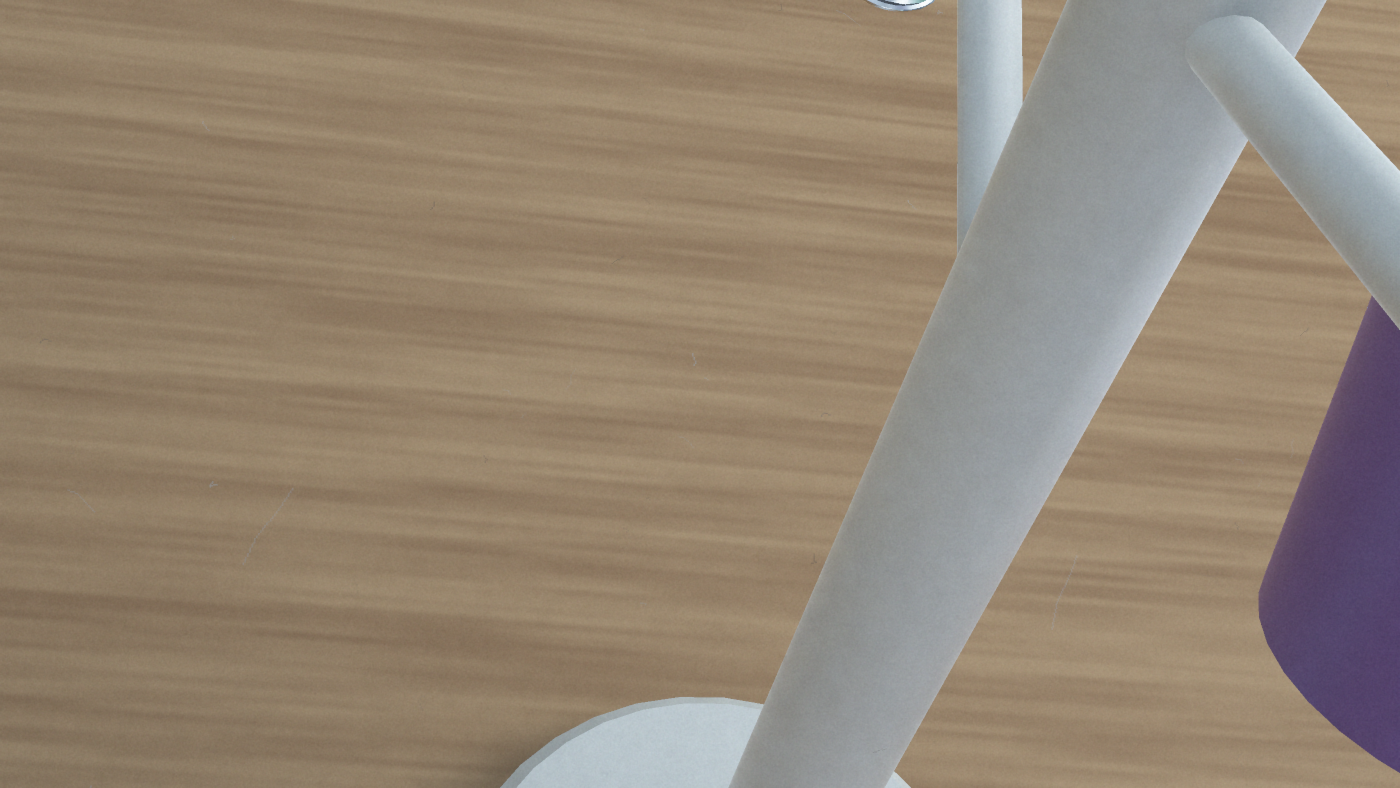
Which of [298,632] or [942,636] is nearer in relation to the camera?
[942,636]

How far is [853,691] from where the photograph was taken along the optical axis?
29.2 centimetres

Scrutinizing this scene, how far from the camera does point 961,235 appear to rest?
0.263 metres

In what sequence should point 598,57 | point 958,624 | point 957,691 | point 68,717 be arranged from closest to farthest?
point 958,624 < point 68,717 < point 957,691 < point 598,57

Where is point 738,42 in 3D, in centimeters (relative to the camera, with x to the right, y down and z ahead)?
(1.0, -9.1, 54.9)

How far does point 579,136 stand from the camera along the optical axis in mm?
519

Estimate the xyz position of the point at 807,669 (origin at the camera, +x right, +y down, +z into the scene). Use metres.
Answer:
(0.015, 0.039, 0.297)

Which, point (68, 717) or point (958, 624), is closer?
point (958, 624)

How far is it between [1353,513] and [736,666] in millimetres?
184

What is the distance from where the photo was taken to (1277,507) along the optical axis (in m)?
0.489

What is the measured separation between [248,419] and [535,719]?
92 mm

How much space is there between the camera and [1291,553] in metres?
0.293

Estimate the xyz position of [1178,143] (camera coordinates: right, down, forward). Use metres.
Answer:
(0.046, -0.024, 0.203)

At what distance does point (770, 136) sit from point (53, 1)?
0.178 metres

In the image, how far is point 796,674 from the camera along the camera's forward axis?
11.86 inches

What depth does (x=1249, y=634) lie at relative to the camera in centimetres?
46.6

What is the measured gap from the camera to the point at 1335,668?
280 mm

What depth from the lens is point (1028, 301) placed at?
225 mm

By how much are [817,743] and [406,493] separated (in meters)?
0.166

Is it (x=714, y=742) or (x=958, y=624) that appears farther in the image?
(x=714, y=742)

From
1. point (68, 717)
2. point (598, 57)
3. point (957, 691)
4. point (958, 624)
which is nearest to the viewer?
point (958, 624)

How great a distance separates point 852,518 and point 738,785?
0.076 m

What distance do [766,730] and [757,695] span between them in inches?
4.65
